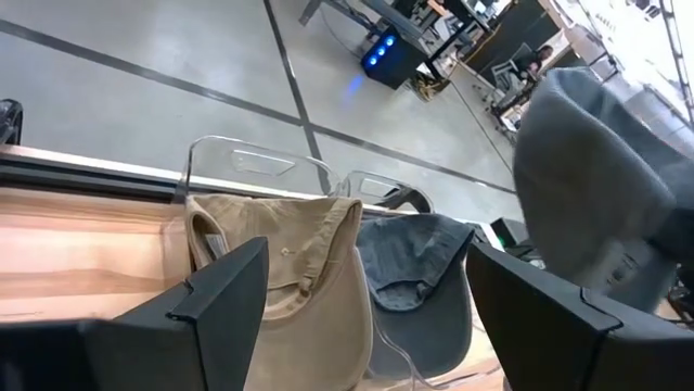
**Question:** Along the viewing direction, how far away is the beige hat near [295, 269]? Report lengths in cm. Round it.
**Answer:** 38 centimetres

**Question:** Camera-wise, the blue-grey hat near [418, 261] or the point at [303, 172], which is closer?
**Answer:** the point at [303, 172]

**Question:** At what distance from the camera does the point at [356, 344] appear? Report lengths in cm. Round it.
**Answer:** 34 centimetres

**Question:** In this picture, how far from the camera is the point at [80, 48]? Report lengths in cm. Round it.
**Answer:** 156 centimetres

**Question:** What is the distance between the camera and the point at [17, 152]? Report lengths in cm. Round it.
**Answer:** 30 centimetres

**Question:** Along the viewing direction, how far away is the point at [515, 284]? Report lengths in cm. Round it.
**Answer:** 8 centimetres

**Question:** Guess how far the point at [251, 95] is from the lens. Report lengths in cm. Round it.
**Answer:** 221 centimetres

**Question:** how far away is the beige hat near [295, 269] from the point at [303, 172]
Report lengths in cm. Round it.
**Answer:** 11 centimetres

